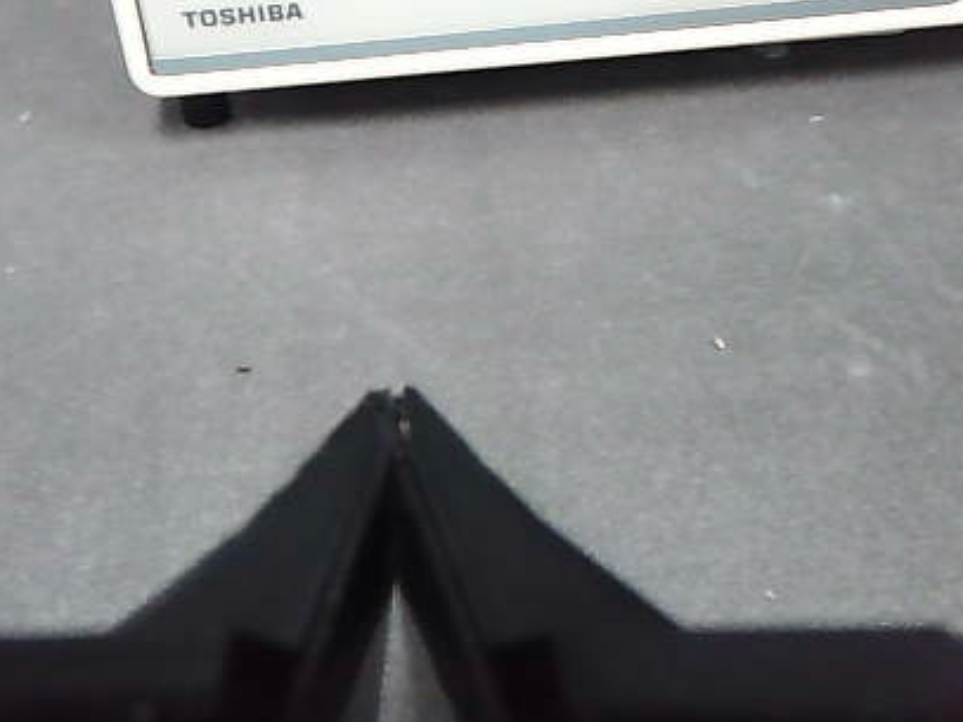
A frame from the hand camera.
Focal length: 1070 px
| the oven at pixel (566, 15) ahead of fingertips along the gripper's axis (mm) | 276 |
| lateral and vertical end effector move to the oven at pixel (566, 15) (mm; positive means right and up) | (61, 1) |
